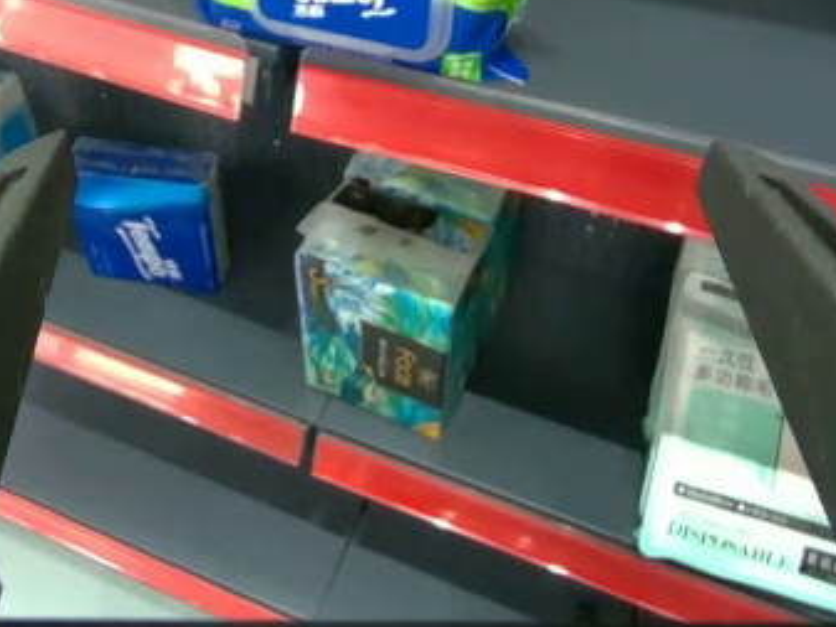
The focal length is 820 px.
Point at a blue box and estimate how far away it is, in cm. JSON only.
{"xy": [147, 201], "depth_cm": 72.1}
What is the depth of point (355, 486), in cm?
67.9
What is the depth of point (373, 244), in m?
0.607
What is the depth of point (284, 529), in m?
0.936
